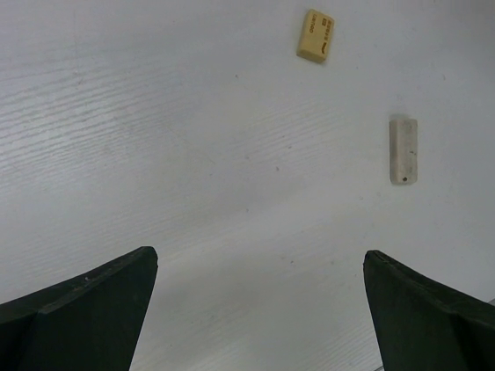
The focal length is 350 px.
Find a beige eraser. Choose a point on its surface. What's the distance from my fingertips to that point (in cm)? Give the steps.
Where the fingertips would meet: pixel (257, 255), depth: about 14.9 cm
Beige eraser: pixel (316, 31), depth: about 25.8 cm
Ahead = object depth - fingertip depth = 25.8 - 14.9 = 10.9 cm
Right of the fingertips: about 4.0 cm
Down from the fingertips: about -15.7 cm
Straight-line distance = sqrt(ahead^2 + right^2 + down^2) = sqrt(10.9^2 + 4.0^2 + (-15.7)^2) = 19.5 cm
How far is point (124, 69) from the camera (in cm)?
22.9
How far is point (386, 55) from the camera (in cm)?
29.0
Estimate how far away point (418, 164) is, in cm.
30.4
